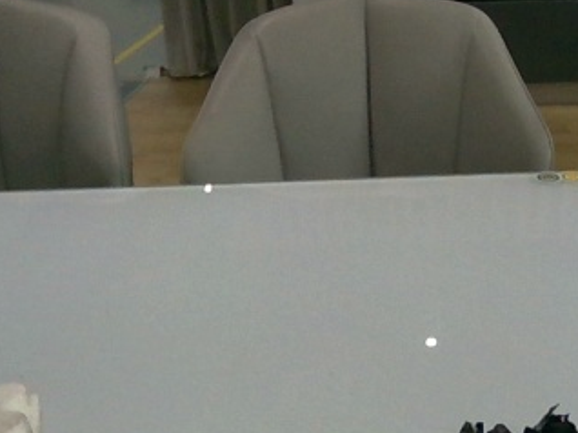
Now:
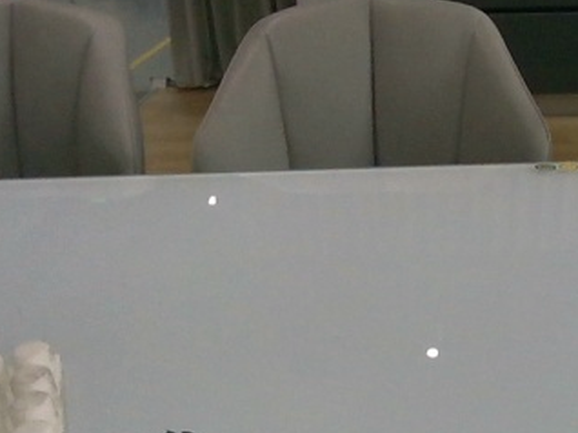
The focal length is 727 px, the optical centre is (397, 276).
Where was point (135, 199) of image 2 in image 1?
[121, 213]
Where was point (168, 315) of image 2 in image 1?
[152, 346]
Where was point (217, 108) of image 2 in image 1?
[206, 114]
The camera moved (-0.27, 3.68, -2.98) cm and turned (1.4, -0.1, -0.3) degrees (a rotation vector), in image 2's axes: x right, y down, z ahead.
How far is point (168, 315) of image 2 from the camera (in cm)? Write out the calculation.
Same point in image 1: (152, 346)
Lens distortion: small
Corrected for the turn = (152, 346) rotated by (-1.4, 0.1, 0.3) degrees = (152, 363)
Parallax in y = 363 - 315 = 48 px
Pixels from centre = 363 - 276 = 87 px
Depth = (focal length × move down - pixels from centre × move ahead) / parallax = (727 × 3.68 - 87 × (-2.98)) / 48 = (2675.36 - (-259.26)) / 48 = 2934.62 / 48 = 61.1 cm
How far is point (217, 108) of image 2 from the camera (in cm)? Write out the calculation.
Same point in image 1: (206, 114)
Lens distortion: small
Corrected for the turn = (206, 114) rotated by (-1.4, 0.1, 0.3) degrees = (209, 132)
Parallax in y = 132 - 108 = 24 px
Pixels from centre = 132 - 276 = -144 px
Depth = (focal length × move down - pixels from centre × move ahead) / parallax = (727 × 3.68 - (-144) × (-2.98)) / 24 = (2675.36 - 429.12) / 24 = 2246.24 / 24 = 93.6 cm
